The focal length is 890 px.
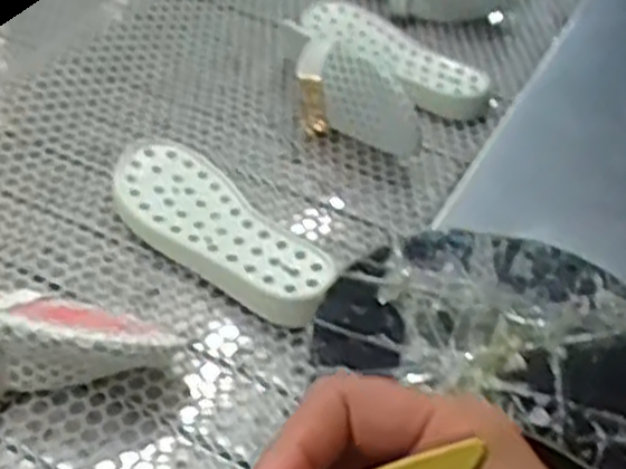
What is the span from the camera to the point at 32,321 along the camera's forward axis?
58.8 centimetres

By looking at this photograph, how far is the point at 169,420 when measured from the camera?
615 mm

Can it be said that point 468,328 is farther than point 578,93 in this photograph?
No

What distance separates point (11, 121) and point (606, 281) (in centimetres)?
55.3

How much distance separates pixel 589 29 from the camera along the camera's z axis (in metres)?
1.19

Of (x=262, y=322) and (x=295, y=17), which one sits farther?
(x=295, y=17)

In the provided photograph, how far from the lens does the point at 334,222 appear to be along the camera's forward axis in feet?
2.58

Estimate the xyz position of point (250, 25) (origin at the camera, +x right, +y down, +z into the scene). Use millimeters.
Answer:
(-71, -239, 1018)

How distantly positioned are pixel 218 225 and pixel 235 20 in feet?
1.22

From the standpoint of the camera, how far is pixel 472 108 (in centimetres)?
89.9

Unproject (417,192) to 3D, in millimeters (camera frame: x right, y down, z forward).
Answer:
(96, -38, 818)

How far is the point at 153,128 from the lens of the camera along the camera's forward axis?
86.0cm

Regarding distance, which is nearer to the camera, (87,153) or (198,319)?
(198,319)

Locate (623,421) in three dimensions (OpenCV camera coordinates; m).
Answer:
(0.181, 0.109, 0.520)

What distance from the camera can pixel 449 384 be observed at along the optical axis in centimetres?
53.5

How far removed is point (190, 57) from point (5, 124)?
0.704 ft

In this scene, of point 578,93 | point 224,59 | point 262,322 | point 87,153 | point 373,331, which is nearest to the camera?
point 373,331

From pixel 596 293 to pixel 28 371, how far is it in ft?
1.27

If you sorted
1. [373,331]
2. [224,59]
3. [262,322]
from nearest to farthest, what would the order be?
[373,331], [262,322], [224,59]

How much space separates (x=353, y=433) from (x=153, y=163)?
1.890 feet

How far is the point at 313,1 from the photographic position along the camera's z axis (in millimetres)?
1069

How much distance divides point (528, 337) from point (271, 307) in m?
0.20

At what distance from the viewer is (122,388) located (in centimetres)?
63.1
